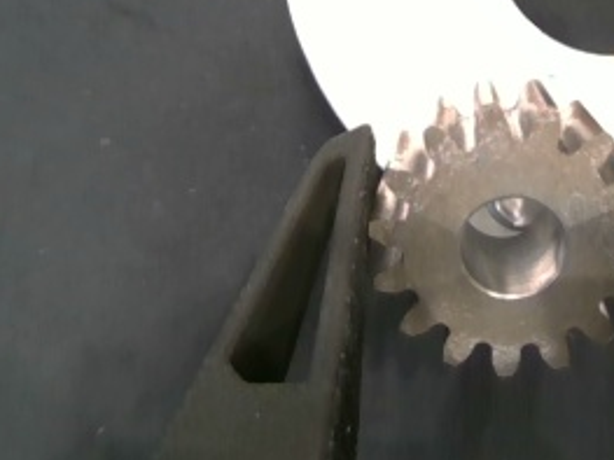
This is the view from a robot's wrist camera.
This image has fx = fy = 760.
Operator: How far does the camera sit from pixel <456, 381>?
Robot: 17.5 centimeters
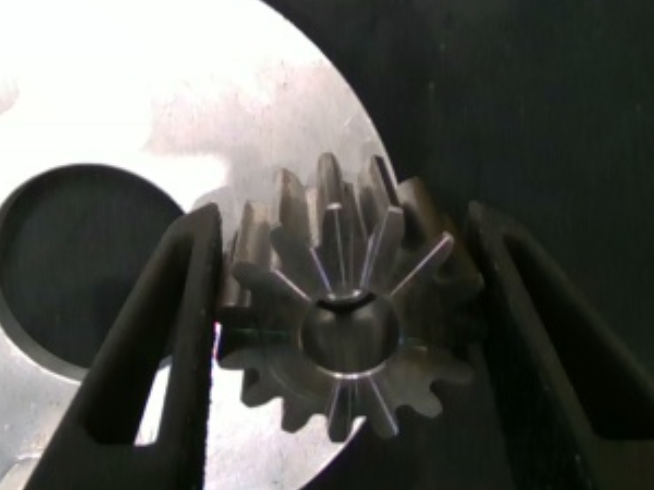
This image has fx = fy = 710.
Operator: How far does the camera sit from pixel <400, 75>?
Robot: 15.4 centimeters
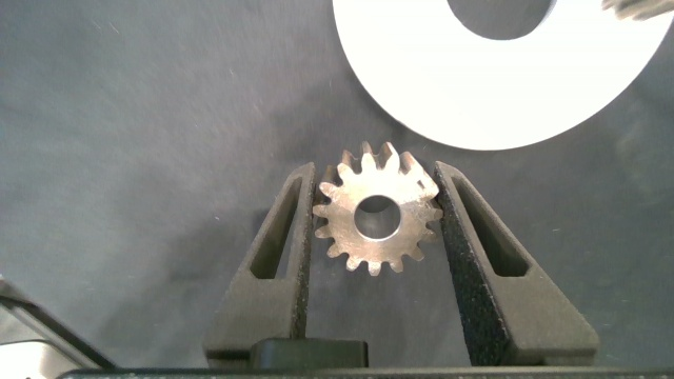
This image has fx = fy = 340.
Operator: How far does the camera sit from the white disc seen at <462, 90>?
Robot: 14.5 centimeters
